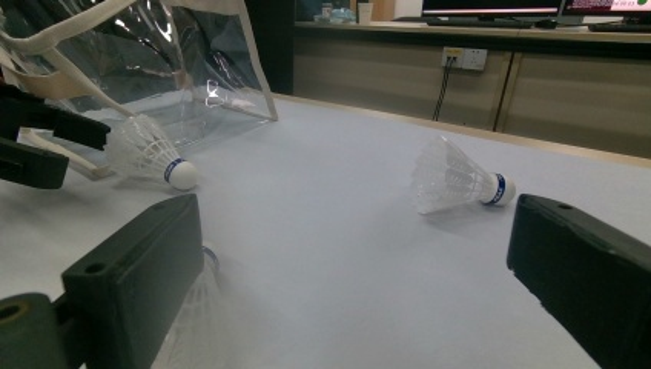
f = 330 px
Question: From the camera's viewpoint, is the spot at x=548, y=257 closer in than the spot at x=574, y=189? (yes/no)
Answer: yes

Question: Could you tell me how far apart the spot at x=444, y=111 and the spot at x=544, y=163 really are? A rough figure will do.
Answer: 1215 millimeters

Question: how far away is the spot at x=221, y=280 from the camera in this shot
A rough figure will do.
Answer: Somewhere near 204 millimeters.

